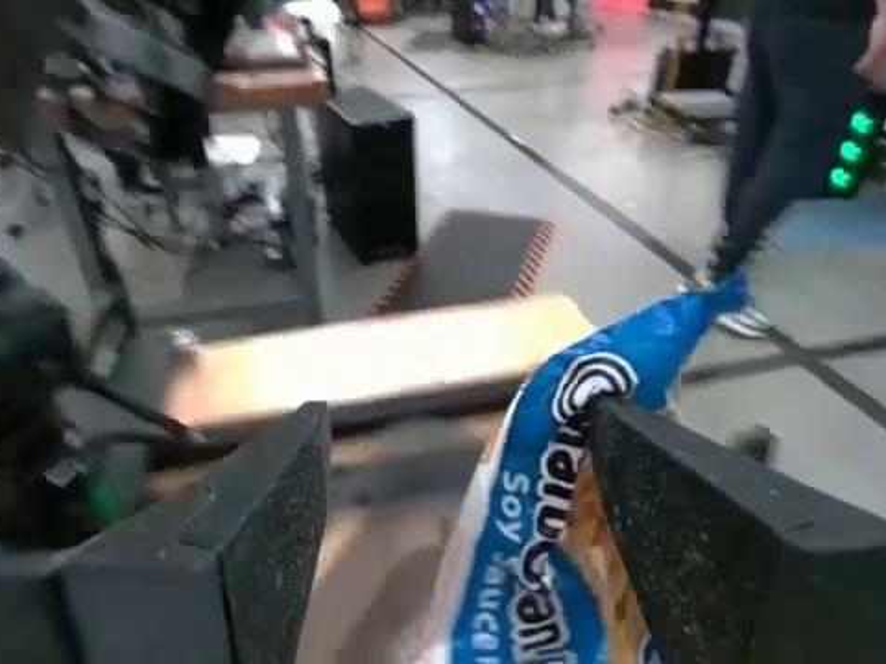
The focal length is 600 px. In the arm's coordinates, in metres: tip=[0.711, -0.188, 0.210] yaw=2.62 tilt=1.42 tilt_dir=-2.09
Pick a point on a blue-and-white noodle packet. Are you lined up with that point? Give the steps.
Blue-and-white noodle packet: at (514, 609)
Where the gripper would land if lowered straight down: (455, 573)
Gap right in the picture ≈ 0.013 m
Gap up in the picture ≈ -0.004 m
Picture right, in the arm's axes = (cos(yaw), sin(yaw)) = (cos(2.62), sin(2.62)) = (-0.867, 0.498)
Picture up, in the arm's axes = (-sin(yaw), cos(yaw)) = (-0.498, -0.867)
Move = gap right × picture right + gap up × picture up = 0.013 × (-0.867, 0.498) + (-0.004) × (-0.498, -0.867) = (-0.009, 0.010) m
New position = tip + move = (0.711, -0.188) + (-0.009, 0.010) = (0.702, -0.178) m
Distance to move = √((-0.009)² + 0.010²) = 0.013 m
Lined up (within 0.02 m)? 0.013 < 0.02, so yes
